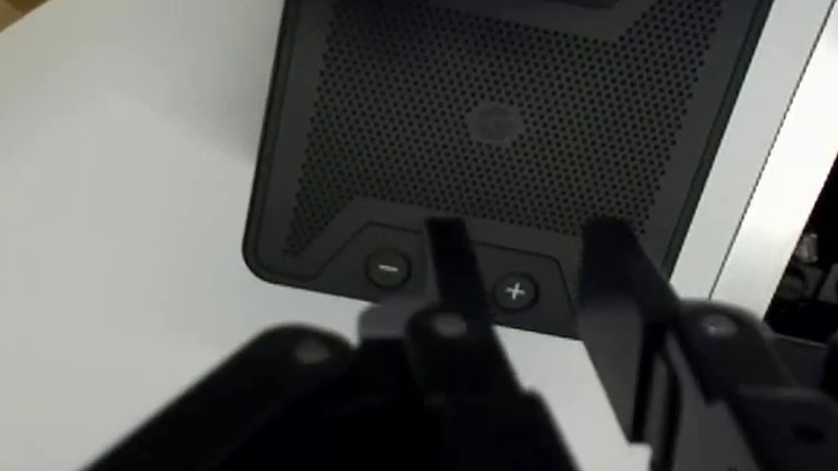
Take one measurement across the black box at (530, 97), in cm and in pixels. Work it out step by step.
True size ≈ 11.9 cm
Edge pixels: (276, 45), (722, 137)
Apparent size = √((722 − 276)² + (137 − 45)²) = 455 px
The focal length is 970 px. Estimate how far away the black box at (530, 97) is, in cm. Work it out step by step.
Depth = focal length × true size / apparent size = 970 × 11.9 / 455 = 25.4 cm
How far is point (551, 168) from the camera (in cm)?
25.3
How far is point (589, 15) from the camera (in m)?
0.240
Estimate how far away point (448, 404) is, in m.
0.103
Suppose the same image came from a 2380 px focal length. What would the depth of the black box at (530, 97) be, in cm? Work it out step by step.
Depth = focal length × true size / apparent size = 2380 × 11.9 / 455 = 62.2 cm
